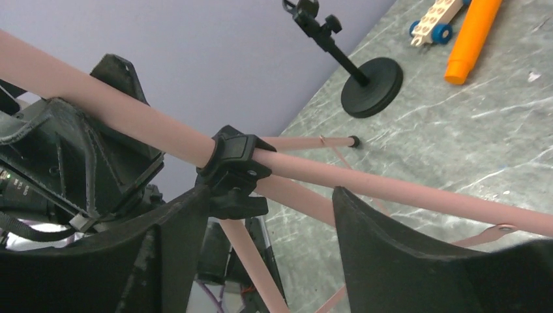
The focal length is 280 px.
Prompt: aligned with the black leg collar at (235, 163) within 3.1 centimetres?
(A) Yes (B) No
Response: (A) Yes

Prompt: Left or right: which way must the jaws travel to line up with the orange microphone at (473, 39)?
(A) left (B) right
Response: (B) right

Prompt: From the wrist camera view, is the black mic stand at (372, 78) on the gripper's left side?
(A) No (B) Yes
Response: (A) No

